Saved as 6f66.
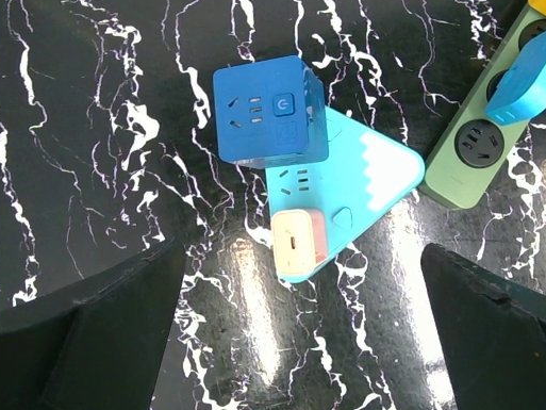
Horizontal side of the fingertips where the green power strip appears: right
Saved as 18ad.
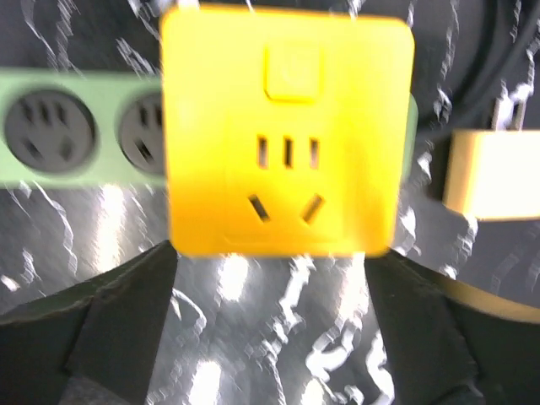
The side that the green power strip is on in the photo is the left.
